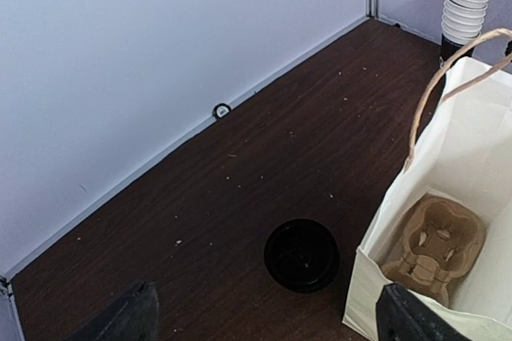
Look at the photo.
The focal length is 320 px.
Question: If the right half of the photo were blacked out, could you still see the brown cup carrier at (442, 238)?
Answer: no

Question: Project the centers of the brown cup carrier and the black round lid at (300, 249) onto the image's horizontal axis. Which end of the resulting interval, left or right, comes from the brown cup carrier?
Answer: right

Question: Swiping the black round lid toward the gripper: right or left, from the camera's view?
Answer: left

